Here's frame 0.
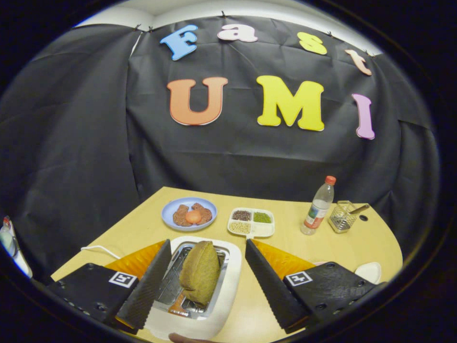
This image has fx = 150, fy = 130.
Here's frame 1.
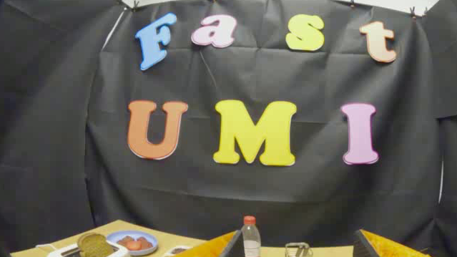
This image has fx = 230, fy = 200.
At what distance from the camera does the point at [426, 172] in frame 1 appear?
approx. 74.4 cm
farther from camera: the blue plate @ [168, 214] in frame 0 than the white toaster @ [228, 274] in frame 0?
yes
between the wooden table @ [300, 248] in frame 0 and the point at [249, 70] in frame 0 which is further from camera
the point at [249, 70] in frame 0
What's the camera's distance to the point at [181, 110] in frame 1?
approx. 111.0 cm
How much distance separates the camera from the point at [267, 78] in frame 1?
approx. 103.0 cm
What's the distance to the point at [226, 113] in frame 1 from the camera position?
approx. 105.1 cm
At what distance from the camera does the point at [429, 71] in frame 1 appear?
approx. 79.3 cm
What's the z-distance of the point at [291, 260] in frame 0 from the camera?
approx. 9.4 cm
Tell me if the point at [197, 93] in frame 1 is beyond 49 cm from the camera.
yes
